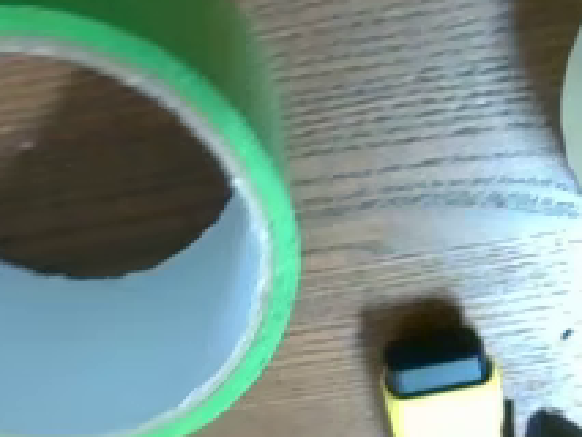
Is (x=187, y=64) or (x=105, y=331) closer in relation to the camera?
(x=187, y=64)

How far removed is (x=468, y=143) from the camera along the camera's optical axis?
0.637ft

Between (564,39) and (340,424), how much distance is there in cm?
11.0

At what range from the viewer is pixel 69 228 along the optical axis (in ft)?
0.65

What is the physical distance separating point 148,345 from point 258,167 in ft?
0.21

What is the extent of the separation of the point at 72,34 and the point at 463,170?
0.10 m

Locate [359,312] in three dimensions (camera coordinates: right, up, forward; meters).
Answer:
(0.015, -0.022, 0.216)

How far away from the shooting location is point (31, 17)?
0.12m

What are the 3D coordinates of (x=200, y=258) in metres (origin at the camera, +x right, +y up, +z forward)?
(-0.021, -0.009, 0.200)

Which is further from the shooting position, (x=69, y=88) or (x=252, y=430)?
(x=252, y=430)

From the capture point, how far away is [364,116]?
0.621 feet

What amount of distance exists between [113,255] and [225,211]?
0.03 metres

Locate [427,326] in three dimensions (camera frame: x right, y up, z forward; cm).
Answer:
(3.1, -2.5, 21.9)

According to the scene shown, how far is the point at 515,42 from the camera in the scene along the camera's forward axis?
0.18m

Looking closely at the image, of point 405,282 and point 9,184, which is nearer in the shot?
point 9,184

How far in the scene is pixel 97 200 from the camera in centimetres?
19.6

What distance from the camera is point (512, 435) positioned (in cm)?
23.3

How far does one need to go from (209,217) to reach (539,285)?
0.08 metres

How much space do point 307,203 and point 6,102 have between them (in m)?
0.07

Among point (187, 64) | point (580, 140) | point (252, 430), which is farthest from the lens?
point (252, 430)

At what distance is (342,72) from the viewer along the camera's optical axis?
183 mm

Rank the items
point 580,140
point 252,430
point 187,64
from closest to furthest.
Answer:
point 187,64 < point 580,140 < point 252,430

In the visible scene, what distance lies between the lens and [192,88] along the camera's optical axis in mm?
134
